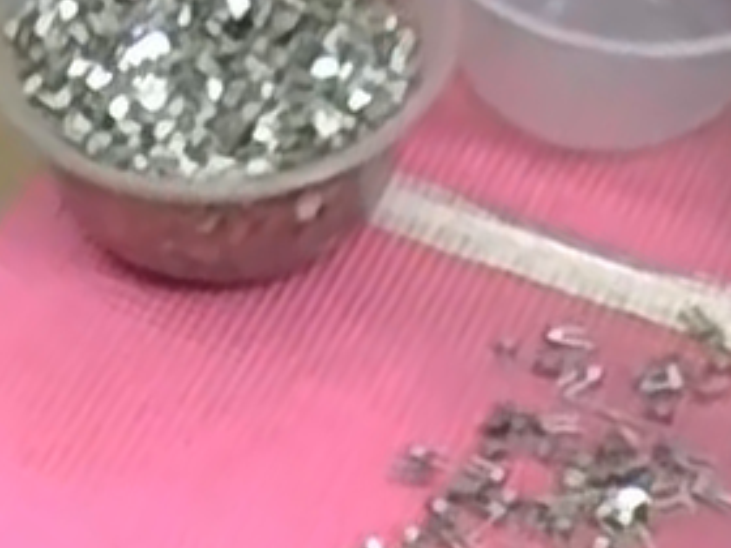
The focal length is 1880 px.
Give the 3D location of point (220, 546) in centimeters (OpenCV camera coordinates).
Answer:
(-3.4, 6.3, 43.3)

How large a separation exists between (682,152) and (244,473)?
0.500 ft

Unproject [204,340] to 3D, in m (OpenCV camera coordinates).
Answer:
(-0.041, 0.017, 0.476)

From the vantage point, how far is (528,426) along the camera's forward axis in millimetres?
456

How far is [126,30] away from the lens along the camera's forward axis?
47.3 centimetres

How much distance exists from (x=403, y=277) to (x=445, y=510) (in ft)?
0.24

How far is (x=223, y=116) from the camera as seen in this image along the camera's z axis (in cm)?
45.3

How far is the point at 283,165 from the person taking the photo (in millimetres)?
439

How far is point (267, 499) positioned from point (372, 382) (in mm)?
44

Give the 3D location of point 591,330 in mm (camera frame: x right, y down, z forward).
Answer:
(56, 14, 476)

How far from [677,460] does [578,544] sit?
0.112 feet

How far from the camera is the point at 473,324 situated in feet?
1.57

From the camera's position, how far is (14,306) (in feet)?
1.58

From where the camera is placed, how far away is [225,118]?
0.45m

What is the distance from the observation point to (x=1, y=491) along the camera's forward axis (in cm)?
44.0

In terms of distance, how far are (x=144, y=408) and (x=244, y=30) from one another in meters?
0.11

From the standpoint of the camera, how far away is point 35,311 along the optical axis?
0.48 metres
